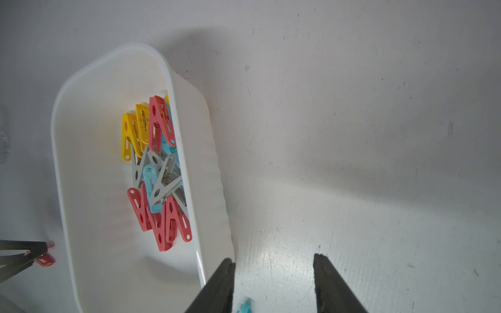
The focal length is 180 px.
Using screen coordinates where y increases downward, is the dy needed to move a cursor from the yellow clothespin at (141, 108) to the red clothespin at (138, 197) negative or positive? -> positive
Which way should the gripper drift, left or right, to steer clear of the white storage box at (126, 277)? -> right
